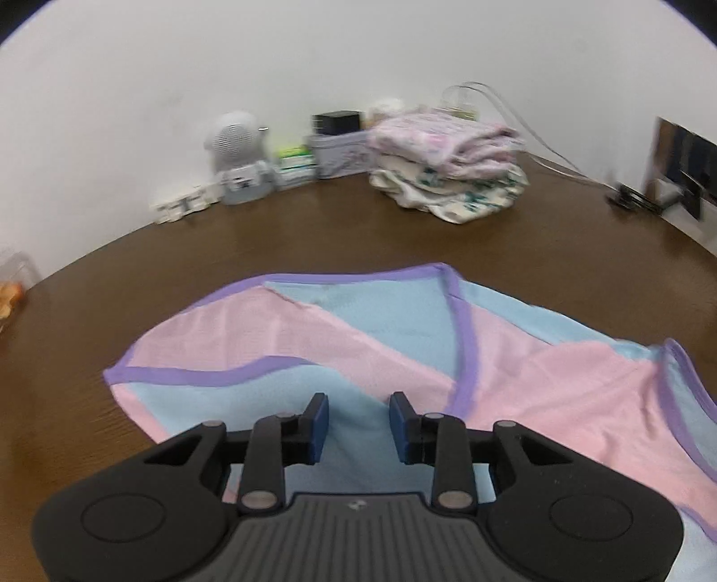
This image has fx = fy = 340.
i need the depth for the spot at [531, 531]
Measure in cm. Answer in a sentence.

The spot at [531, 531] lies at roughly 4.7 cm from the camera.

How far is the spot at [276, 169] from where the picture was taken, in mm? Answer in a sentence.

The camera sees the spot at [276, 169] at a depth of 444 mm.

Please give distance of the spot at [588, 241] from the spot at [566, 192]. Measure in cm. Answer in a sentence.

A straight line from the spot at [588, 241] to the spot at [566, 192] would be 16.1 cm long.

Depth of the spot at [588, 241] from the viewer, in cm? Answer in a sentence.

The spot at [588, 241] lies at roughly 29.1 cm from the camera.

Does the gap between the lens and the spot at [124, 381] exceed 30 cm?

No.

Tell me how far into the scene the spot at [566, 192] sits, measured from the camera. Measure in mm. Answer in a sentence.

From where the picture was taken, the spot at [566, 192] is about 396 mm away.

